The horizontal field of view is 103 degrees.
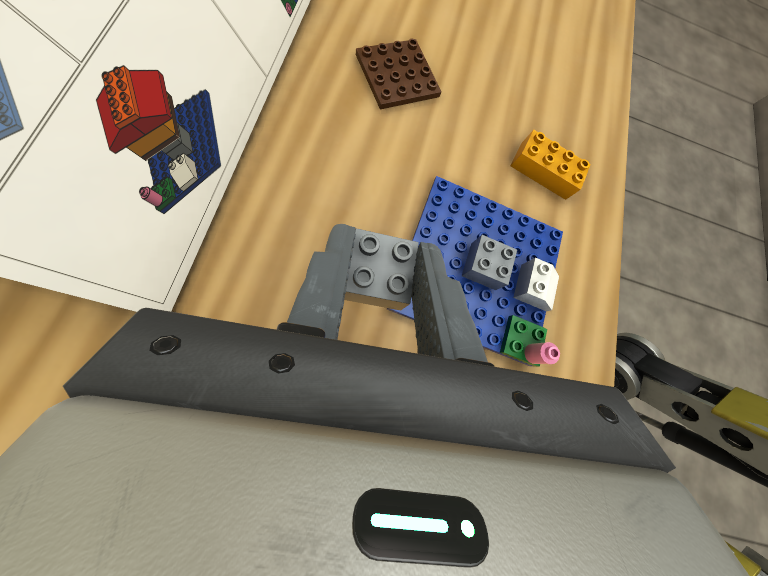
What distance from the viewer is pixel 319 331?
0.080m

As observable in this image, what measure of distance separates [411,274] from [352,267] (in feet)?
0.092

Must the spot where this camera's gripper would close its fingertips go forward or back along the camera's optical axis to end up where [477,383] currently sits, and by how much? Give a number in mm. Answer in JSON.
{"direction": "back", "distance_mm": 86}

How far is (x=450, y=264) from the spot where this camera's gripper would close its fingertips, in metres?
0.114

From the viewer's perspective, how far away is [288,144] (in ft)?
0.852

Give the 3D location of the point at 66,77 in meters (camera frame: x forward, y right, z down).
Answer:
(0.149, -0.155, -0.103)

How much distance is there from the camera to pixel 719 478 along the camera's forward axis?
3.517 ft

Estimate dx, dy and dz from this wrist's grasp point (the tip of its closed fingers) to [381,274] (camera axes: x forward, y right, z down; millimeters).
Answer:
(-8, -1, 12)

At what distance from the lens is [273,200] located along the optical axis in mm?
246

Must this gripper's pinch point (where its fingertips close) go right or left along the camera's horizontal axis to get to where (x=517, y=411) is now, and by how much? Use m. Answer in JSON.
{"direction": "right", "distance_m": 0.027}

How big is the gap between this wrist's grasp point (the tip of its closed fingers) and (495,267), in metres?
0.123

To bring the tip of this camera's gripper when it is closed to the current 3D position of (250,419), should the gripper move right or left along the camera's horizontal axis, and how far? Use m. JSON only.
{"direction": "left", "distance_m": 0.021}

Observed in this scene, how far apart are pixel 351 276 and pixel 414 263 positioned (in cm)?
3.1

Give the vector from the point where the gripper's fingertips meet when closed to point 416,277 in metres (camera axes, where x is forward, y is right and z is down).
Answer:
(-0.013, 0.015, 0.013)

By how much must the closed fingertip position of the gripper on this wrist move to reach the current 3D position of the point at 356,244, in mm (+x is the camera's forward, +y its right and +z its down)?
(-7, -13, -3)

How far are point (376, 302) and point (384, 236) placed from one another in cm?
3.2

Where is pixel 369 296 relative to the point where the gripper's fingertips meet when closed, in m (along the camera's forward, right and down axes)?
(-0.011, -0.006, 0.022)

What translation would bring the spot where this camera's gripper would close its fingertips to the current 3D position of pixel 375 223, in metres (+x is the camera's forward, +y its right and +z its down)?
(0.105, -0.007, -0.036)

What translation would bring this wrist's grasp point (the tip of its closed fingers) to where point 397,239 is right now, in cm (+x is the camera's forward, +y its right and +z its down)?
(-0.3, 0.7, -0.6)

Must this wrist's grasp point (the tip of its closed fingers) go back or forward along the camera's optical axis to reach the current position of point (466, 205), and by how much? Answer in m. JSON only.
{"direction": "forward", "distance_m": 0.117}
